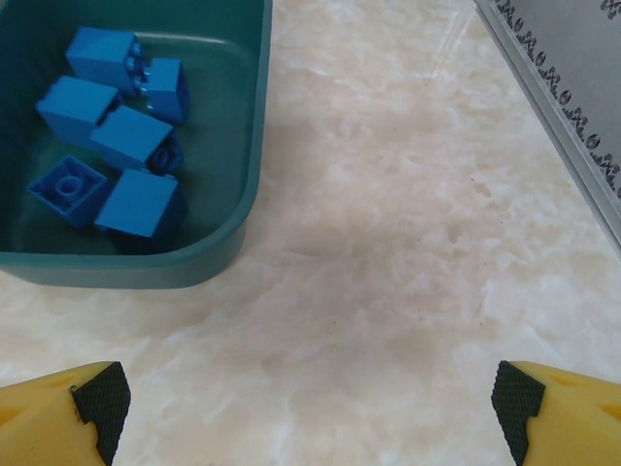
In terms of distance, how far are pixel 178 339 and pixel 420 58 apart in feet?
1.023

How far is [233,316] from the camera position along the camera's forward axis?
221 mm

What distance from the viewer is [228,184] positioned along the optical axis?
25.7 centimetres

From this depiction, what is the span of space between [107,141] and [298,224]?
0.127m

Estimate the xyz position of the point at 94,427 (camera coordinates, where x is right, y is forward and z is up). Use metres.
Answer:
(-0.045, 0.079, -0.040)

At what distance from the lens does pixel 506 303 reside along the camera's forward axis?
24.3 centimetres

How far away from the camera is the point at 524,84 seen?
1.239 ft

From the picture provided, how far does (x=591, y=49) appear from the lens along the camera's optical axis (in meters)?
0.361

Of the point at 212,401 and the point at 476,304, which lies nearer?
the point at 212,401

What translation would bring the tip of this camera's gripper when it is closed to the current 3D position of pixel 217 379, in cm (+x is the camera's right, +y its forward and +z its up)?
(-5.1, 11.2, -4.1)

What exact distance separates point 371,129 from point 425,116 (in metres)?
0.052

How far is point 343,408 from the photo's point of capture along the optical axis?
0.204m

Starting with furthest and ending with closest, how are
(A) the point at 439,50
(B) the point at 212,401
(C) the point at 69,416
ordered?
(A) the point at 439,50 → (B) the point at 212,401 → (C) the point at 69,416

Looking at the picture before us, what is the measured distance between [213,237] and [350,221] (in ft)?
0.374

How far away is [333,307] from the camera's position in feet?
0.755

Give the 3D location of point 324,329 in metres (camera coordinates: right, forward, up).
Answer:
(0.008, 0.223, -0.054)

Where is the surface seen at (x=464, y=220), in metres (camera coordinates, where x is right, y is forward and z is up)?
(0.109, 0.269, 0.011)

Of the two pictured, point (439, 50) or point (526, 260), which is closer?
point (526, 260)

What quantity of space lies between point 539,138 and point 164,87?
29.6cm

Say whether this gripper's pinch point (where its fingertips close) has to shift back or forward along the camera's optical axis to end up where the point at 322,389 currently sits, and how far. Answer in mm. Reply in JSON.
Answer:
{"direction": "forward", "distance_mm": 114}

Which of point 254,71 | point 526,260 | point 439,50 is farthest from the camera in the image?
point 439,50

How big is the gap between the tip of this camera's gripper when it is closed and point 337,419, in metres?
0.125

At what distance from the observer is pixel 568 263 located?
0.858 feet

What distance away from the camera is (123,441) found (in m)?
0.187

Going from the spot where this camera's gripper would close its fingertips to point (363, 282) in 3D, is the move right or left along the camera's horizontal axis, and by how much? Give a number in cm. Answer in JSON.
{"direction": "right", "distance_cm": 3.2}

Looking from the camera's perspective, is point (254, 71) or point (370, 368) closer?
point (370, 368)

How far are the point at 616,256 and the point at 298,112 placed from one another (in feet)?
0.839
